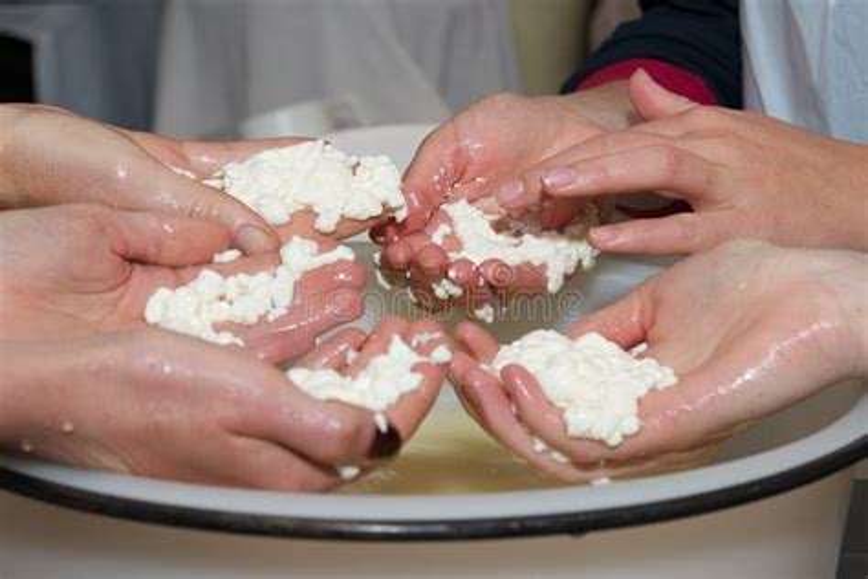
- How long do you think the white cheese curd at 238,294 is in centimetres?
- Physically, the white cheese curd at 238,294 is about 9.5 centimeters in length.
